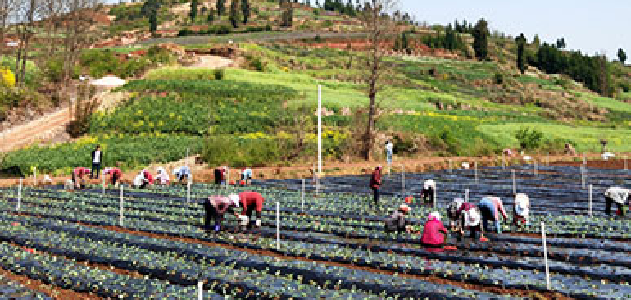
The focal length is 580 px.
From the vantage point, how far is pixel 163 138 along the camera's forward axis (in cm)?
3898

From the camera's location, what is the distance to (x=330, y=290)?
1027 centimetres

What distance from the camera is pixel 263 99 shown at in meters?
49.1

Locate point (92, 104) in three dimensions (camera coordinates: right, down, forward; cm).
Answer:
(-1644, -341, 4300)

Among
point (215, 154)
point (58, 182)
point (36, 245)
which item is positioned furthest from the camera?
point (215, 154)

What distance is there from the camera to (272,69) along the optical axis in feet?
218

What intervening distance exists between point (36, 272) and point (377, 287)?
22.5 ft

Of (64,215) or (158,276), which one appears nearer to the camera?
(158,276)

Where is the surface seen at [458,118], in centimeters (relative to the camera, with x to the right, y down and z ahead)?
(1345, -294, 5392)

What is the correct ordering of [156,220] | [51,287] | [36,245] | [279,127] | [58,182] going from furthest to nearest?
[279,127] → [58,182] → [156,220] → [36,245] → [51,287]

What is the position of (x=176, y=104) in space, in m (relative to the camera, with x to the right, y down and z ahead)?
(-11.09, -3.68, 46.24)

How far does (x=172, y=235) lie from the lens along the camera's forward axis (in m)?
15.8

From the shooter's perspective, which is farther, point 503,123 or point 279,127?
point 503,123

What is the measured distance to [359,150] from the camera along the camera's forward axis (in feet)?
130

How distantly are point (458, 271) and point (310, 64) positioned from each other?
66819 mm

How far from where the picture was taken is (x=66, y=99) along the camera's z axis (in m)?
49.5

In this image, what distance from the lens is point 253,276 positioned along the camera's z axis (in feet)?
36.7

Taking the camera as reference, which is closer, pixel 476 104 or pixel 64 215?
pixel 64 215

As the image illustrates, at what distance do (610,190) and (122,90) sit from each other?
134ft

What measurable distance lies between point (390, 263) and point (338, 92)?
48405 mm

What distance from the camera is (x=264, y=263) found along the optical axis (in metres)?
12.0

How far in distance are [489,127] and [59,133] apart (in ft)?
115

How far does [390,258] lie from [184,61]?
54263mm
